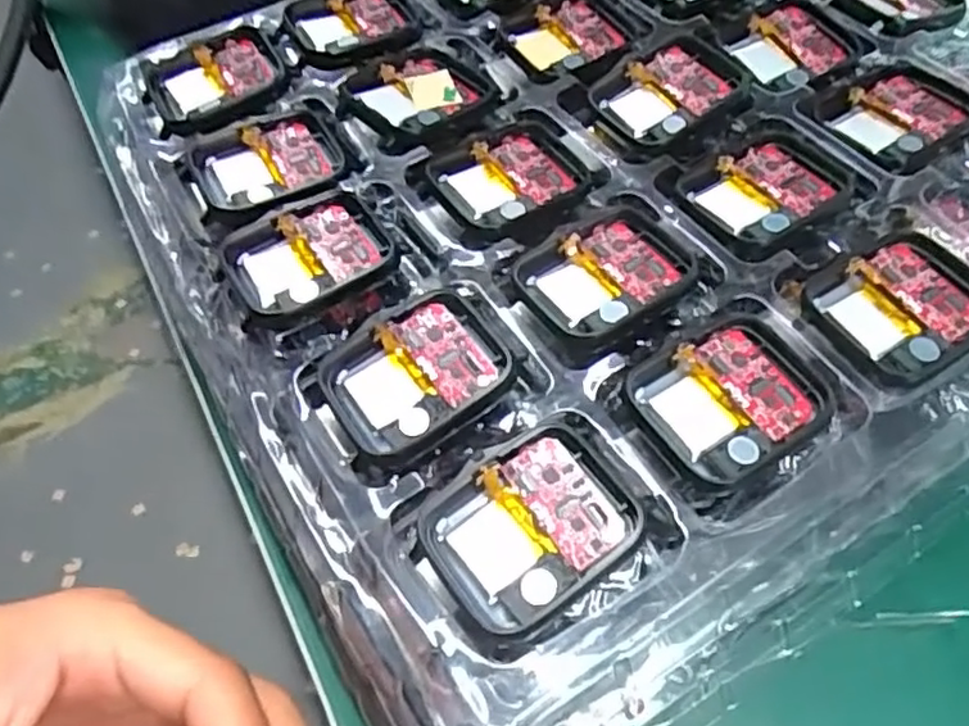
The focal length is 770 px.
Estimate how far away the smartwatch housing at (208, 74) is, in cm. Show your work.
Edge pixels: (154, 105), (277, 58)
True size ~ 4.5 cm
Apparent size = sqrt((277 - 154)**2 + (105 - 58)**2) = 132 px
Distance from the camera = focal length * true size / apparent size = 770 * 4.5 / 132 = 26.2 cm
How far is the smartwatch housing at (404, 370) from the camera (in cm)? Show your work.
Edge pixels: (344, 430), (485, 327)
True size ~ 4.4 cm
Apparent size = sqrt((485 - 344)**2 + (430 - 327)**2) = 175 px
Distance from the camera = focal length * true size / apparent size = 770 * 4.4 / 175 = 19.4 cm
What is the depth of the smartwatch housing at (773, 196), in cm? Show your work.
Edge pixels: (704, 229), (816, 155)
True size ~ 3.9 cm
Apparent size = sqrt((816 - 704)**2 + (229 - 155)**2) = 134 px
Distance from the camera = focal length * true size / apparent size = 770 * 3.9 / 134 = 22.4 cm
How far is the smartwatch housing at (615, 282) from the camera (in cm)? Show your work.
Edge pixels: (547, 325), (675, 241)
True size ~ 4.2 cm
Apparent size = sqrt((675 - 547)**2 + (325 - 241)**2) = 153 px
Distance from the camera = focal length * true size / apparent size = 770 * 4.2 / 153 = 21.1 cm
